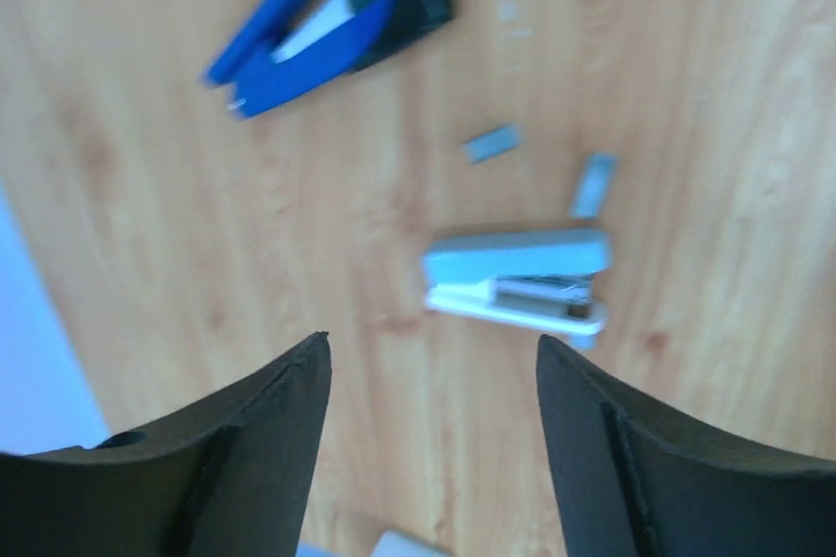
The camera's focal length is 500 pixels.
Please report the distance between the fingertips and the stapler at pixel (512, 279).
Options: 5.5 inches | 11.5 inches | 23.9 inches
5.5 inches
